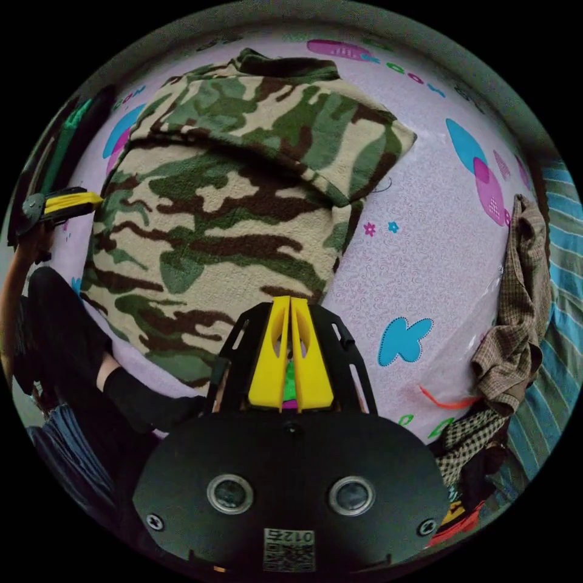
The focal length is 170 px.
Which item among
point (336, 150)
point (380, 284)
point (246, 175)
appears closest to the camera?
point (336, 150)

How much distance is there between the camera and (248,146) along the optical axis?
0.412 ft

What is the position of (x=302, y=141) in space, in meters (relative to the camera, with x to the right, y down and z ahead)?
(0.009, -0.151, 0.127)

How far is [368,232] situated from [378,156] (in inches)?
3.37

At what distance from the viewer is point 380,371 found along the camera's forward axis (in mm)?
210

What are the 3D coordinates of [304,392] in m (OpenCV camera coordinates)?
(0.005, 0.039, 0.061)

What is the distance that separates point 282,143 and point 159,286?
220mm

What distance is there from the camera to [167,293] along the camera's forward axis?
0.599ft

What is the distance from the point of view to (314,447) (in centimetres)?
3.8

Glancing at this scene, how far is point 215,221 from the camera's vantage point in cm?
16.5

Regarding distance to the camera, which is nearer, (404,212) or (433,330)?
(404,212)

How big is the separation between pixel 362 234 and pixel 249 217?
12.2 centimetres

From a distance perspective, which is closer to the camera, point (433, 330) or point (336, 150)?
point (336, 150)

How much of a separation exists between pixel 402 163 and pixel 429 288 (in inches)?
6.48

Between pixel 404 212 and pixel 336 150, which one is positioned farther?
pixel 404 212

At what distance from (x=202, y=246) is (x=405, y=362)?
31.3cm

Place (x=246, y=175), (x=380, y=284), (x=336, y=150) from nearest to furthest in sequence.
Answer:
(x=336, y=150), (x=246, y=175), (x=380, y=284)

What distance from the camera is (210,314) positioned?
18.8 centimetres

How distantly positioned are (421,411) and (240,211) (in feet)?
1.539

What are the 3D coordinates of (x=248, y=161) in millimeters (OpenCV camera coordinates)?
(-49, -146, 148)

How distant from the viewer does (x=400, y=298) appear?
0.185 meters

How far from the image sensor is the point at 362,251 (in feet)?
0.571

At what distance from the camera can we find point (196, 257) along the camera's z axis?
174 mm
